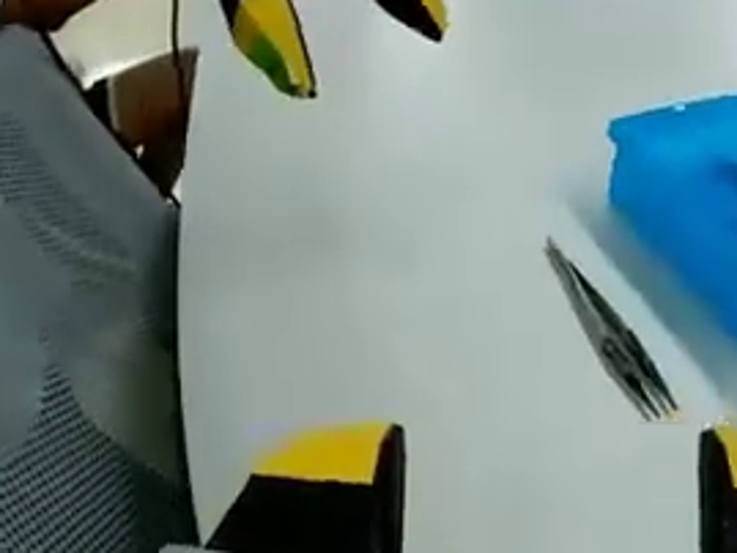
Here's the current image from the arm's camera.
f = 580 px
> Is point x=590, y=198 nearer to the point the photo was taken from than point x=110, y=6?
yes
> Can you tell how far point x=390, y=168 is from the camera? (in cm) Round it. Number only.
39
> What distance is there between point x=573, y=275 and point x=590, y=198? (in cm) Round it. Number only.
7
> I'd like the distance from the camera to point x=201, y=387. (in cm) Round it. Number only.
28
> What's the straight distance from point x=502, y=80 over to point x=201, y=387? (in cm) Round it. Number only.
35
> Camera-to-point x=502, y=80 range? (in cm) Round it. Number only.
46
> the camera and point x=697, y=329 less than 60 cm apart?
yes
